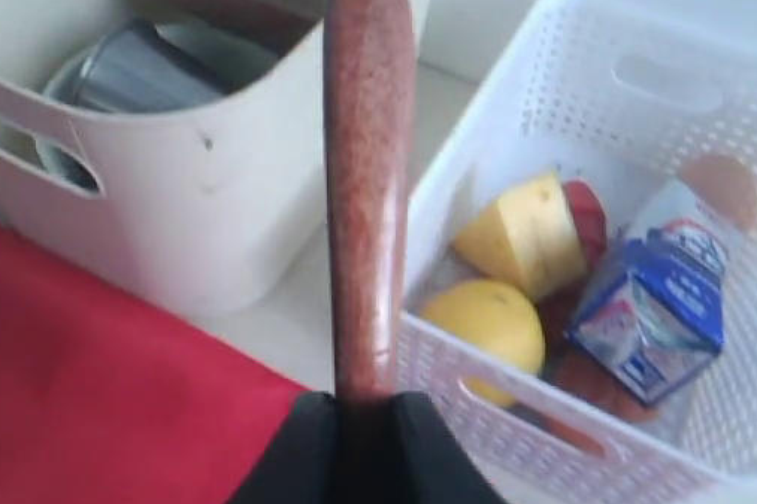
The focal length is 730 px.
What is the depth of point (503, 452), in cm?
30.2
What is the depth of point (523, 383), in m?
0.244
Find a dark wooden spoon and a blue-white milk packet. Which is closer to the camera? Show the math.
Dark wooden spoon: at (368, 167), depth ≈ 9.0 cm
Blue-white milk packet: at (651, 307), depth ≈ 27.4 cm
Comparison: 9.0 < 27.4
Answer: dark wooden spoon
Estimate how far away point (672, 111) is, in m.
0.381
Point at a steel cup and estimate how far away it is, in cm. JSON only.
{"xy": [129, 70], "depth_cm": 32.8}
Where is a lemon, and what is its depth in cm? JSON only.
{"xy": [483, 324], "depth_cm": 29.1}
